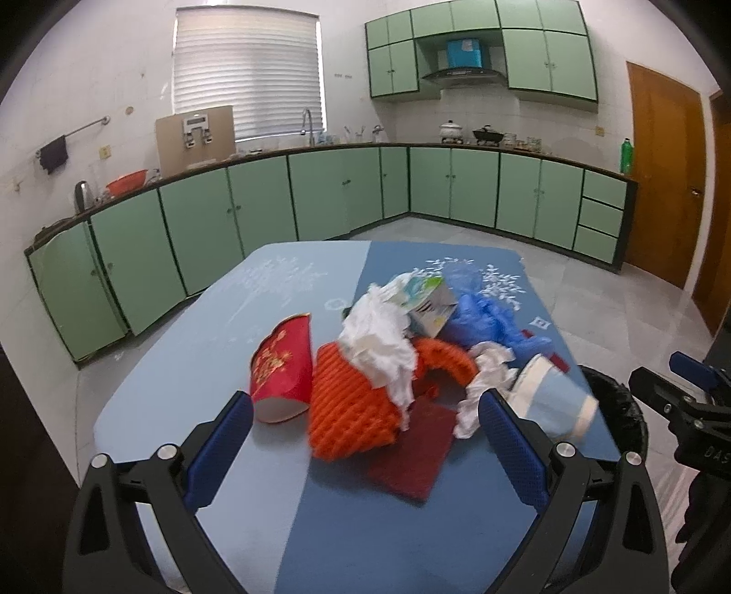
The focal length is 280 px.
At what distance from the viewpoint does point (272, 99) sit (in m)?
1.739

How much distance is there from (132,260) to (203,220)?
1.589 feet

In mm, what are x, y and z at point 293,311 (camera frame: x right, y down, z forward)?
(-103, 1, 388)

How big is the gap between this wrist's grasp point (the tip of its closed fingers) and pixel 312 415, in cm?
8.3

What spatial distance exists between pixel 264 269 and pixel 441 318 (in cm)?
38.7

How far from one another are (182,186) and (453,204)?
2.181m

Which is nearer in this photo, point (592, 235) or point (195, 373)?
point (195, 373)

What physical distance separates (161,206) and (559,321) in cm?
212.0

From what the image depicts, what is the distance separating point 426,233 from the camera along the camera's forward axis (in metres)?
2.260

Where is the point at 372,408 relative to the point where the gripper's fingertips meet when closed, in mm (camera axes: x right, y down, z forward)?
(5, 27, 39)

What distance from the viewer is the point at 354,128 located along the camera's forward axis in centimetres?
241.8

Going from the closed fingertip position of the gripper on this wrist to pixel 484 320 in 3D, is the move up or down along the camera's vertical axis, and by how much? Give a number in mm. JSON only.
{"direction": "up", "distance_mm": 26}

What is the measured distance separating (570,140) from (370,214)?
204.0cm

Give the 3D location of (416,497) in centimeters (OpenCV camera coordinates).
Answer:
(3.5, 12.9, 16.1)

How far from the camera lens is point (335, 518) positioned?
0.510 ft

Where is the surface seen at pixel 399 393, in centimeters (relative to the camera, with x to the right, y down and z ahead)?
(2.2, 5.4, 17.6)

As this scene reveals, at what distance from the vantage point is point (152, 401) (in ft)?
0.796

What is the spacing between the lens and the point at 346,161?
1930 millimetres

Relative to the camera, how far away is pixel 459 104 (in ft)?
7.201

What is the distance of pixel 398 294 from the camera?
0.265 m

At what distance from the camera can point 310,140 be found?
2.056 meters

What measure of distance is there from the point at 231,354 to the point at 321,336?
4.57 inches

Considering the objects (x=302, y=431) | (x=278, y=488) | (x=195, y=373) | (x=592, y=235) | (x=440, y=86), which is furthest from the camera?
(x=440, y=86)

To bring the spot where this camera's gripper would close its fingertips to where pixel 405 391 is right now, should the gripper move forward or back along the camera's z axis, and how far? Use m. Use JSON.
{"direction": "forward", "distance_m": 0.066}

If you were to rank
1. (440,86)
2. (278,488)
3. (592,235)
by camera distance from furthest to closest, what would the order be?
(440,86)
(592,235)
(278,488)

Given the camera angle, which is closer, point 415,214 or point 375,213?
point 375,213
